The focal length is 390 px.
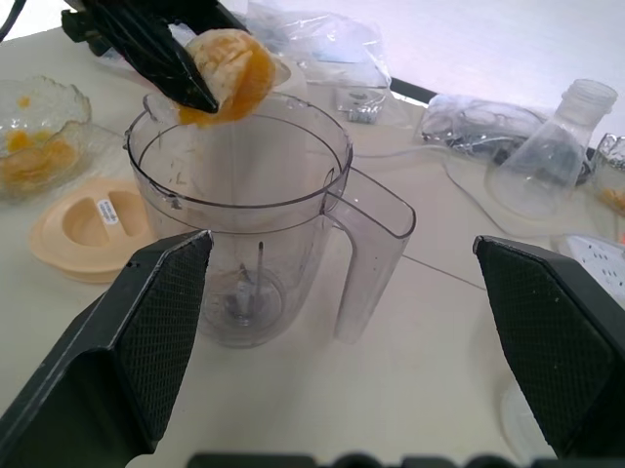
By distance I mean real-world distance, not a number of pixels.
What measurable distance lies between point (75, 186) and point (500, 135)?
1.825 feet

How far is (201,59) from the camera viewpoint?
0.187 meters

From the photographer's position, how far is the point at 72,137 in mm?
399

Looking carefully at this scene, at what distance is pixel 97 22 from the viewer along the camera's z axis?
0.178 m

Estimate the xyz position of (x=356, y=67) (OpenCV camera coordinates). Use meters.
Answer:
(0.085, -0.281, 0.651)

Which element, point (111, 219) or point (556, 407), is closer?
point (556, 407)

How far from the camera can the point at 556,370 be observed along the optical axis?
6.8 centimetres

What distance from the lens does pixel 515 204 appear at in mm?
495

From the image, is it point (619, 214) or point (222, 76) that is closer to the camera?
point (222, 76)

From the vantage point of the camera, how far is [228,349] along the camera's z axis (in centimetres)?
31.2

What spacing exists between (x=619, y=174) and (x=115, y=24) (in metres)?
0.603

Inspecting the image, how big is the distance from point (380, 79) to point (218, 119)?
49.1cm

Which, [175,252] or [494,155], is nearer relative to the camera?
[175,252]

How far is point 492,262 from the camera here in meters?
0.093

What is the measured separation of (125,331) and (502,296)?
78mm

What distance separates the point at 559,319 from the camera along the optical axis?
67 millimetres

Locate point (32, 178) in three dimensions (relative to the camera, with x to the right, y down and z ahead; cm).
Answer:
(-27.8, -5.5, 38.7)
